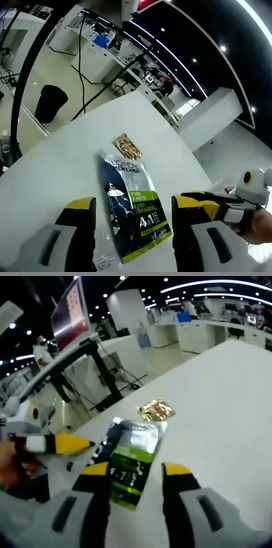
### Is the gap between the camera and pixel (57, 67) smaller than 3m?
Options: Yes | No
Yes

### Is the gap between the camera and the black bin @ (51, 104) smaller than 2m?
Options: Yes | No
Yes

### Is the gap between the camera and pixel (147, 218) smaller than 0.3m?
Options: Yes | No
Yes

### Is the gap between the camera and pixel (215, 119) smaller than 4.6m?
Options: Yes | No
Yes

